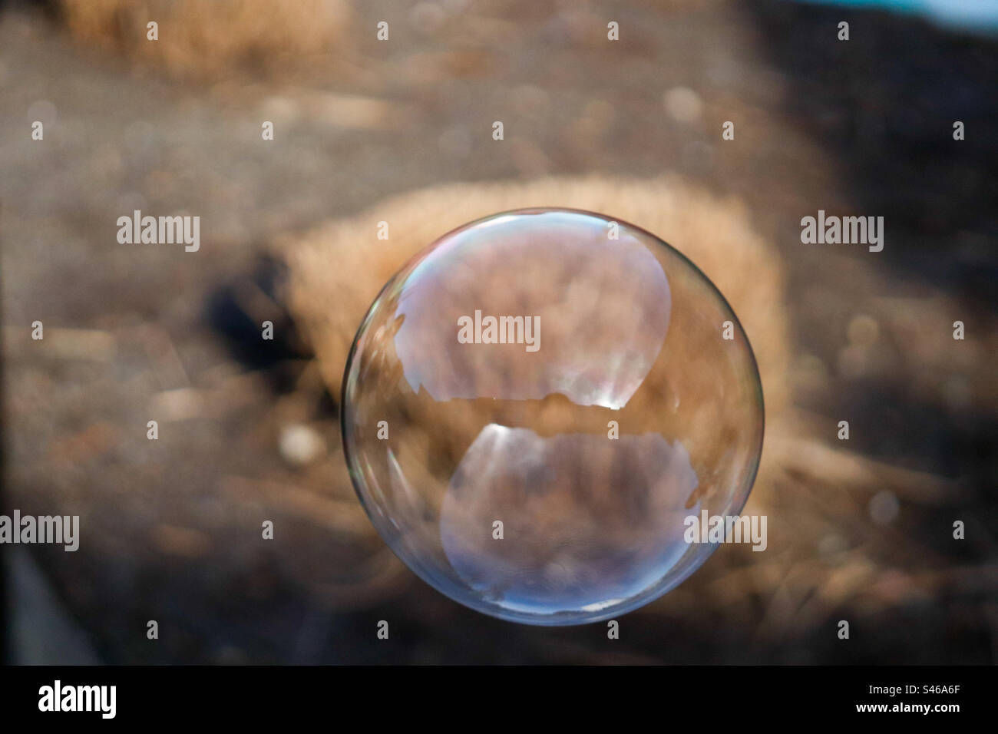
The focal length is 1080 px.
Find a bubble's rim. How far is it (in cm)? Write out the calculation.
Position in the image: (492, 608)
Edges: (462, 225), (612, 617)
Size in pixels = sqrt((612 - 462)^2 + (617 - 225)^2) = 420 px
True size ≈ 10.0 cm
Depth = focal length * true size / size in pixels = 1080 * 10.0 / 420 = 25.7 cm
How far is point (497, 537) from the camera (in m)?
0.24
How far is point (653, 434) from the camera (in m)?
0.23
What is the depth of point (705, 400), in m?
0.24
